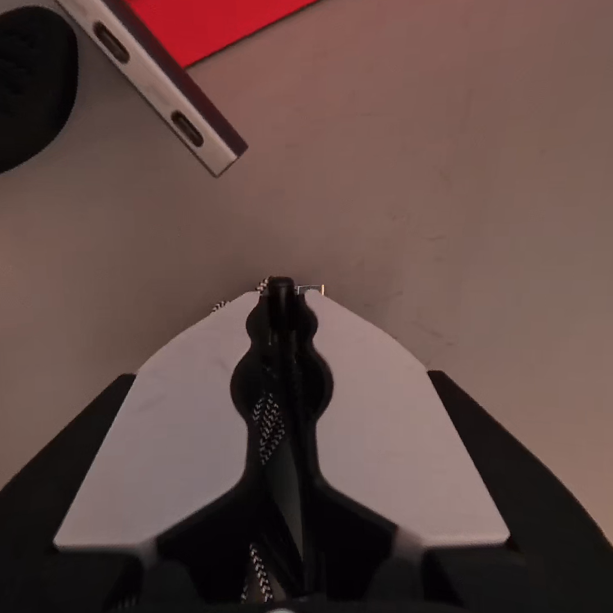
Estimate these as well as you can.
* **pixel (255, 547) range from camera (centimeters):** 16.1
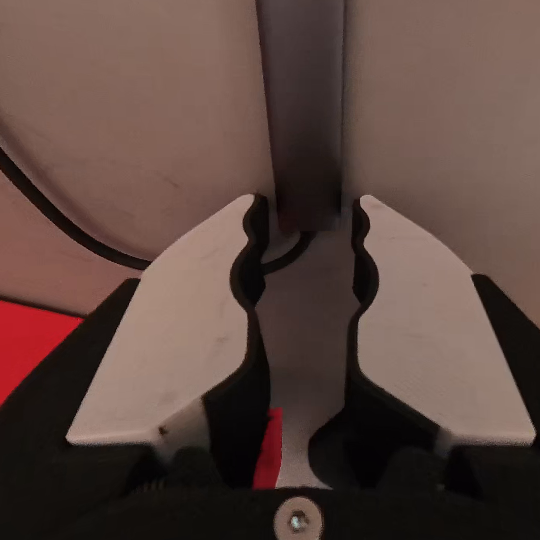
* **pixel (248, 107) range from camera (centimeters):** 12.0
